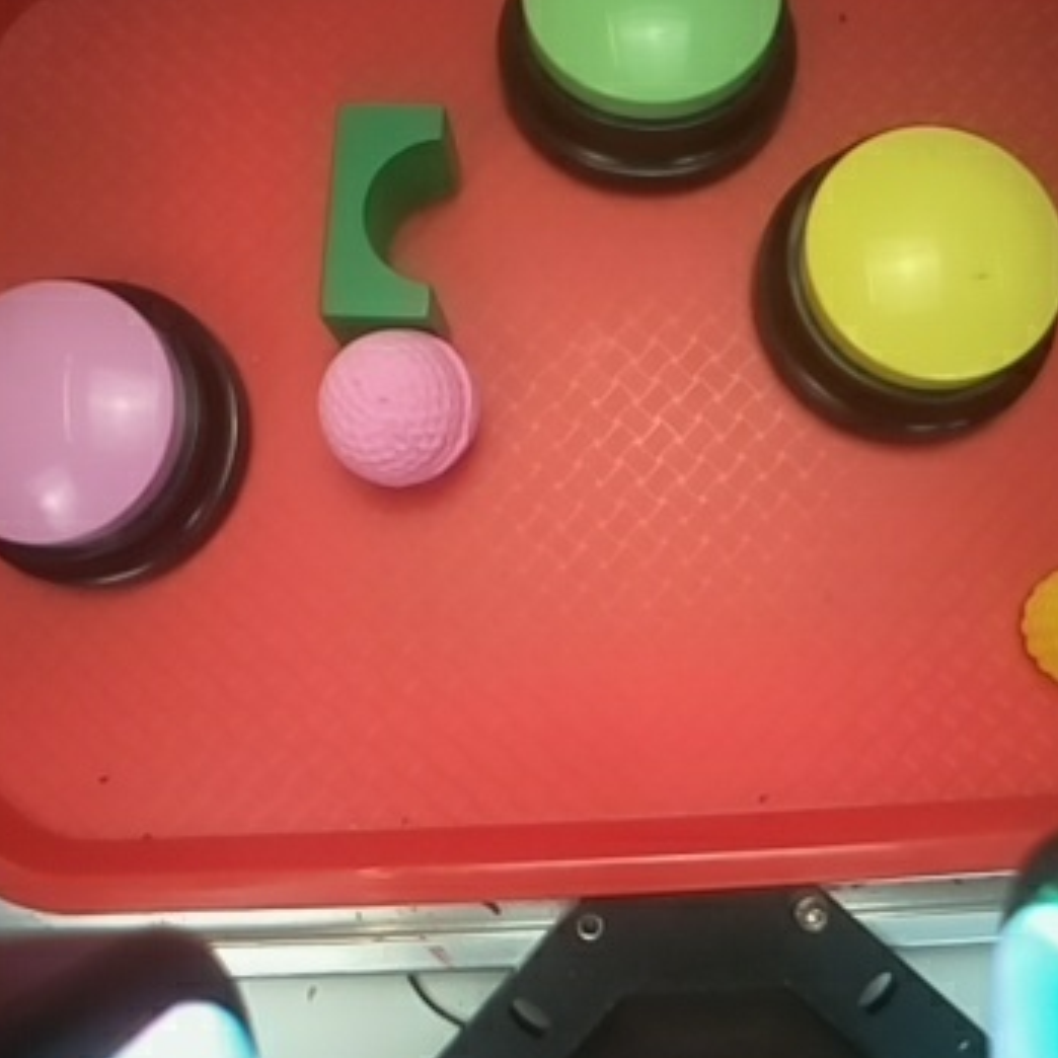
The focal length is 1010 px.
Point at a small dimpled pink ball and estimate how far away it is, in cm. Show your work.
Location: (399, 396)
Edges: (320, 408), (478, 408)
Apparent size = 478 - 320 = 158 px
Actual size ≈ 4.0 cm
Distance = focal length * actual size / apparent size = 1010 * 4.0 / 158 = 25.6 cm
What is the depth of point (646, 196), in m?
0.294
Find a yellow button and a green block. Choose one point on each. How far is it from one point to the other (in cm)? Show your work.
Yellow button: at (934, 244), depth ≈ 25.8 cm
Green block: at (393, 147), depth ≈ 26.2 cm
Difference across the image ≈ 14.5 cm
Depth difference = 26.2 - 25.8 = 0.4 cm
Straight-line distance = sqrt(difference across the image^2 + depth difference^2) = sqrt(14.5^2 + 0.4^2) = 14.5 cm
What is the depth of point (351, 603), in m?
0.287
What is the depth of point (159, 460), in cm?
26.0
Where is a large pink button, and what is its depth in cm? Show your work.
Location: (56, 405)
Edges: (53, 281), (53, 545)
Apparent size = 545 - 281 = 264 px
Actual size ≈ 7.1 cm
Distance = focal length * actual size / apparent size = 1010 * 7.1 / 264 = 27.2 cm
